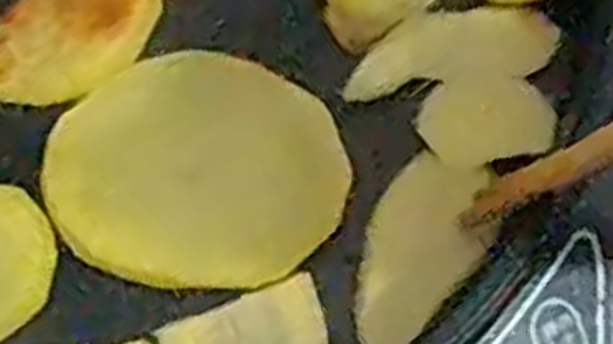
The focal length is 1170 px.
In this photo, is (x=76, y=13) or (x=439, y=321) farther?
(x=76, y=13)

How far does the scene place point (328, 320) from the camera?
27.9 centimetres

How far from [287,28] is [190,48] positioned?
0.025 meters

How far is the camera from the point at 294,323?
279 millimetres

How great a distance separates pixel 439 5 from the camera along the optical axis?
1.014 ft

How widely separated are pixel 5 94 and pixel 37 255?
4.5cm

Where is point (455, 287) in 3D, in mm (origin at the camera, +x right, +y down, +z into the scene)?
(35, 27, 276)

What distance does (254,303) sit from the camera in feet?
0.920

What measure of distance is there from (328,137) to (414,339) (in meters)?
0.057

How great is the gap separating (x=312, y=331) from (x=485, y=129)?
67 millimetres

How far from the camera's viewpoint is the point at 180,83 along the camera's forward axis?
0.301 meters

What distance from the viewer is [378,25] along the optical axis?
1.010ft

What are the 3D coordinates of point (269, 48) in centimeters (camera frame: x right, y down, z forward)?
(-0.9, -3.2, 30.6)

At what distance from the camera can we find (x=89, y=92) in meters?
0.303

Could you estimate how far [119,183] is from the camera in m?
0.290

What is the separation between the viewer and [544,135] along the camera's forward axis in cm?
29.2

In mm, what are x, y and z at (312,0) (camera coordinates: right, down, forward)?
(2, -45, 312)

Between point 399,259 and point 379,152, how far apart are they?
0.094ft

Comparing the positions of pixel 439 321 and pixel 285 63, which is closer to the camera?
pixel 439 321

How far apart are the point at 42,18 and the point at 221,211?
74 mm
